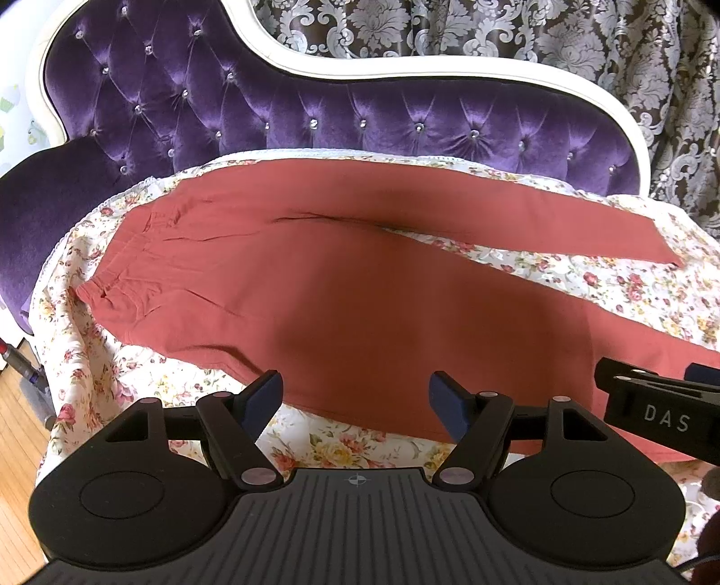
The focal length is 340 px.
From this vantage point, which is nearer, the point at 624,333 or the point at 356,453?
the point at 356,453

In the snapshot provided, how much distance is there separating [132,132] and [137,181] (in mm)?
108

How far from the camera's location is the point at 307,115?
555mm

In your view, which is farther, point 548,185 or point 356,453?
point 548,185

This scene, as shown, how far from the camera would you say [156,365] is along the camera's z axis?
0.939 ft

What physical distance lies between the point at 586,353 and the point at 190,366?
1.250ft

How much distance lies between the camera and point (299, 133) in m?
0.576

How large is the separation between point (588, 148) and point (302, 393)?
0.622 metres

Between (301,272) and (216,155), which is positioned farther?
(216,155)

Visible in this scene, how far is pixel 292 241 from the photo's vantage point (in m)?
0.372

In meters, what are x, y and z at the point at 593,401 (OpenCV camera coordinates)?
(0.214, 0.091, 0.236)

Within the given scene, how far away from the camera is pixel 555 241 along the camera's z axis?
1.264ft

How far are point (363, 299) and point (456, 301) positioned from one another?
0.091 meters

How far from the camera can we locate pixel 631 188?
48.0 cm

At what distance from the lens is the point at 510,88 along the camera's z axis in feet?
1.469

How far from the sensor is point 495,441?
0.232 ft

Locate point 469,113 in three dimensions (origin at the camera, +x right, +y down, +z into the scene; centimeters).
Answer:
(19.2, -31.9, 48.5)
